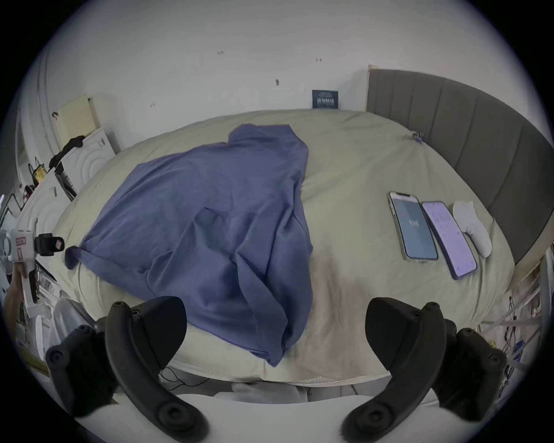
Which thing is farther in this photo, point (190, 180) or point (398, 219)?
point (190, 180)

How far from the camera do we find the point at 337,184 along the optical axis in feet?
0.949

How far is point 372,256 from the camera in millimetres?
195

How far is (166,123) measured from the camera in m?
0.955

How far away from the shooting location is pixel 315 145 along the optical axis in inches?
15.68

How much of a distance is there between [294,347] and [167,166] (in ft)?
1.825

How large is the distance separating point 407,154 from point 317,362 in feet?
1.707

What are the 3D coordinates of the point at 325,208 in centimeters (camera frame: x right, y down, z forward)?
(7.9, -2.2, 25.7)

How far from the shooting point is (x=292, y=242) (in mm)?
203

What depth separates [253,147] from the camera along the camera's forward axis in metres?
0.412

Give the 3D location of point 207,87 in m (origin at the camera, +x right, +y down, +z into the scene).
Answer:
(-0.475, -0.913, 0.803)

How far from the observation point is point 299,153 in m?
0.362

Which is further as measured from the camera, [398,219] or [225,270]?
[398,219]

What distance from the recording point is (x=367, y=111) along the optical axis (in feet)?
2.549

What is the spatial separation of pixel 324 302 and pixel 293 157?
307 millimetres

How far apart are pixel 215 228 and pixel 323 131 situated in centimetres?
46.0

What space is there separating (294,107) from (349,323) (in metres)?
1.183

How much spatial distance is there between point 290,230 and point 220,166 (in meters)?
0.269

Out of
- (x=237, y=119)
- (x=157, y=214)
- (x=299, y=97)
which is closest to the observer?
(x=157, y=214)

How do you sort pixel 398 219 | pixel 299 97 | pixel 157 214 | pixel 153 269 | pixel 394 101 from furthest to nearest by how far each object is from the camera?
pixel 299 97, pixel 394 101, pixel 157 214, pixel 398 219, pixel 153 269

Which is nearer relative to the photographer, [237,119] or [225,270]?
[225,270]

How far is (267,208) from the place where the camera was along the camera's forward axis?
9.71 inches

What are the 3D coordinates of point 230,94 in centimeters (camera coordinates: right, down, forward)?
(-31.3, -85.3, 85.7)
